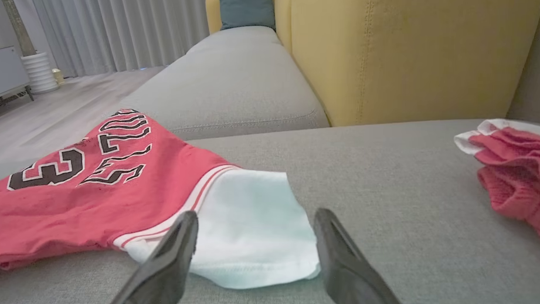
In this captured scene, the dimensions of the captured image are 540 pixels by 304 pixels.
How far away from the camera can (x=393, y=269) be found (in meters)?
0.188

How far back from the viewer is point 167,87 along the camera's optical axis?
2.665 feet

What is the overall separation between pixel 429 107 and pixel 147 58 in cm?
363.4

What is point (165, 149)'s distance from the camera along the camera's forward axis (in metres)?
0.314

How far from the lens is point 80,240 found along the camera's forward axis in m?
0.206

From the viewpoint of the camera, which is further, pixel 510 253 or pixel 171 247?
pixel 510 253

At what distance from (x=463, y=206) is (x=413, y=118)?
0.343 meters

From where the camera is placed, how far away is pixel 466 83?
0.532m

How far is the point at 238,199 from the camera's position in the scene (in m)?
0.220

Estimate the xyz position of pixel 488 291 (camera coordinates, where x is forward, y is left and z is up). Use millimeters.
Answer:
(171, -135, -85)

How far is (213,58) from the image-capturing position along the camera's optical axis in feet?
3.682

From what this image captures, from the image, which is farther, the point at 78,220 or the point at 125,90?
the point at 125,90

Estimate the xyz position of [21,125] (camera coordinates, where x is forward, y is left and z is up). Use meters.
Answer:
(1.962, 1.758, 0.195)

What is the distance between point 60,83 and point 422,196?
391.0cm

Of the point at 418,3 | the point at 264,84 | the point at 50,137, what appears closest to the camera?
the point at 418,3

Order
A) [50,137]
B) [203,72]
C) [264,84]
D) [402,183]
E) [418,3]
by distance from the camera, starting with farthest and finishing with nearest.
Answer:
[50,137]
[203,72]
[264,84]
[418,3]
[402,183]

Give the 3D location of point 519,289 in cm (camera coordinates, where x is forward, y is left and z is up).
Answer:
(17.1, -15.4, -8.4)

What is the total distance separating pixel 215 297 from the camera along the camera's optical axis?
174mm

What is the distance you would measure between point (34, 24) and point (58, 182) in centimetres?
403.6

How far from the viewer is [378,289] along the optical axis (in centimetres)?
7.1

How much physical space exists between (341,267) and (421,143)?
319 millimetres

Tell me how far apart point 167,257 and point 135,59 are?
3.986 m
